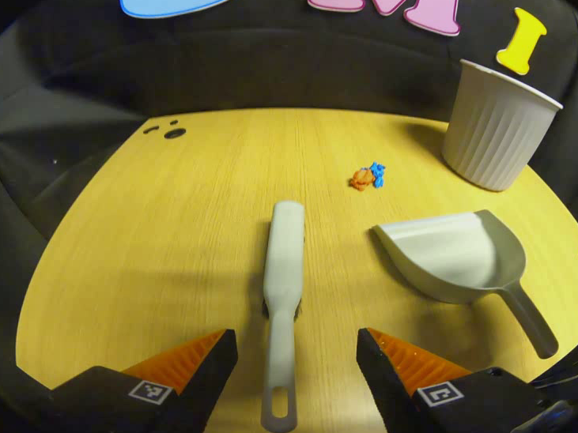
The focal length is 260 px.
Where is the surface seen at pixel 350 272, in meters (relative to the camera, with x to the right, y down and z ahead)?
(0.068, 0.070, 0.266)

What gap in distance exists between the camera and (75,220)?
299mm

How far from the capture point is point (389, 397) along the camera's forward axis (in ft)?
0.253

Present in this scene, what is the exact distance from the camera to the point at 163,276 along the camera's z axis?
9.93 inches

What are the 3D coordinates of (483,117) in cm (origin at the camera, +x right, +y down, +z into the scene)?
(31.1, -18.3, 28.7)

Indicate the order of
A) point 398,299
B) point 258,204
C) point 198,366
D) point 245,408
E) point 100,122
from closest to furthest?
point 198,366
point 245,408
point 398,299
point 258,204
point 100,122

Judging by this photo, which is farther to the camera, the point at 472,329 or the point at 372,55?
the point at 372,55

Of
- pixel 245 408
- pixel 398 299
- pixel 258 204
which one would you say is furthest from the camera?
pixel 258 204

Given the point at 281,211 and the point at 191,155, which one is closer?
the point at 281,211

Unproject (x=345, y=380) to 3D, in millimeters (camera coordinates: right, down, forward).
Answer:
(50, 167, 178)

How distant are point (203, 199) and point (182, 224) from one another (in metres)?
0.056

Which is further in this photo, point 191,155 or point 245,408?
point 191,155

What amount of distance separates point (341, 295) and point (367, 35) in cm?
57.2

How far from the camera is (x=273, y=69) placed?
0.470 meters

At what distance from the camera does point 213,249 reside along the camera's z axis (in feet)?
0.927

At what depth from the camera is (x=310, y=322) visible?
0.223 m

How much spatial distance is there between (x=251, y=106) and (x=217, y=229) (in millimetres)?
418

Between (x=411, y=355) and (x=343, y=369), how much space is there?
4.56 inches

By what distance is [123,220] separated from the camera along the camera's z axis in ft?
1.015

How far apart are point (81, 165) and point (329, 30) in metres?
0.703

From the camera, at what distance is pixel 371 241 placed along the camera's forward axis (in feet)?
0.977

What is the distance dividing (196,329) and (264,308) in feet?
0.236

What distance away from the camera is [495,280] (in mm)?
230
